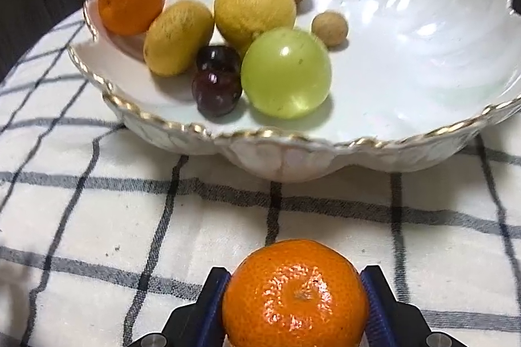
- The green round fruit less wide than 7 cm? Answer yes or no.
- Yes
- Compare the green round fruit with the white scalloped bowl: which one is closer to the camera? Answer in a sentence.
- The green round fruit is closest.
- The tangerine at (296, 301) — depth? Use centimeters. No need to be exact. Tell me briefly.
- About 9 cm from the camera.
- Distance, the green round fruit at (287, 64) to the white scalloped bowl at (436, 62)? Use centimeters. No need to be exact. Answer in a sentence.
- That's roughly 12 cm.
